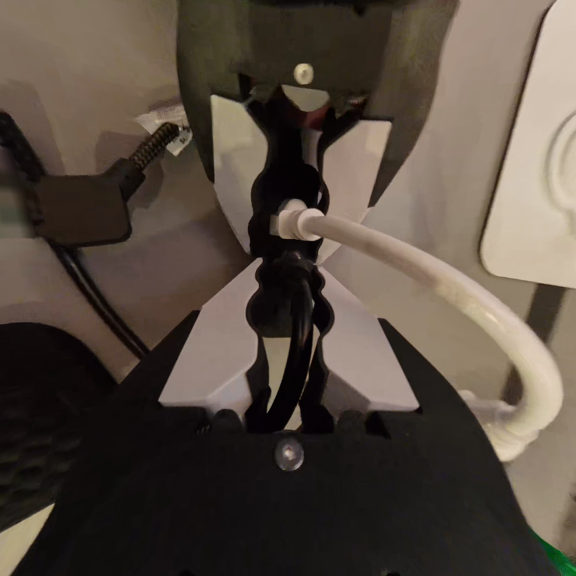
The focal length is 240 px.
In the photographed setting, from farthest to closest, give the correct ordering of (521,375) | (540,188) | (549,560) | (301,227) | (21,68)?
(540,188) > (21,68) > (301,227) > (521,375) > (549,560)

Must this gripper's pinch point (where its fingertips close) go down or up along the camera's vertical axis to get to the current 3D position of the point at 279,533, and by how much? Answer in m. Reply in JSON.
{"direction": "down", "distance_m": 0.055}

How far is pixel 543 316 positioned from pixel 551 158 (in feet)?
0.513

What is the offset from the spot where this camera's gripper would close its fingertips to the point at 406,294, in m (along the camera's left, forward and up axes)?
(-0.106, 0.065, -0.020)

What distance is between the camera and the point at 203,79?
0.094 meters

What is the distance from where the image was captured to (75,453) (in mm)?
161

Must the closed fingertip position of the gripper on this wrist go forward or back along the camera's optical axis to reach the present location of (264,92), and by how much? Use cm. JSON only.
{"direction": "back", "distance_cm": 5.7}

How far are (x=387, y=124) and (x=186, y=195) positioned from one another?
12.9 cm

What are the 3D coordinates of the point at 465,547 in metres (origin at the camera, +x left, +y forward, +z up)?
(-0.028, 0.039, -0.042)

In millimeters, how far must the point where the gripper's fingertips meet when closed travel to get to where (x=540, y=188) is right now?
251

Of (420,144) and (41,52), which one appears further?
(420,144)

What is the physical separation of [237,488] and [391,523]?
0.027 metres

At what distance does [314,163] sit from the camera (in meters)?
0.176

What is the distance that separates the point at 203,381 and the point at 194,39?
115 millimetres

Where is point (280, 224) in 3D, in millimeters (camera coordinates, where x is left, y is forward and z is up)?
(4, 124, 32)

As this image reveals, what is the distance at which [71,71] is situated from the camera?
140mm

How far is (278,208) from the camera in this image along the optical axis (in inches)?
5.82

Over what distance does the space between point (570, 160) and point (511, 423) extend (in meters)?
0.266

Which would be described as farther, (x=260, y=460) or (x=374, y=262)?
(x=374, y=262)

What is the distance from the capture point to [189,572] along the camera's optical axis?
36 mm

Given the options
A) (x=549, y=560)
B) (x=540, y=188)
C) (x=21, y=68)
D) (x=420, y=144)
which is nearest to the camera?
(x=549, y=560)

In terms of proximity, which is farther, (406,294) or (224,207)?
(406,294)

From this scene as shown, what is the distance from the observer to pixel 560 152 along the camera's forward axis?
212mm

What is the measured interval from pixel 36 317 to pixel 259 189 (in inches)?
6.68

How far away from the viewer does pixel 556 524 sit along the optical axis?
13.64 inches

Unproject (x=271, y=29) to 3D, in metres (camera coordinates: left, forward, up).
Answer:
(0.005, 0.079, 0.085)

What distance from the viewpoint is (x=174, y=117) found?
5.86 inches
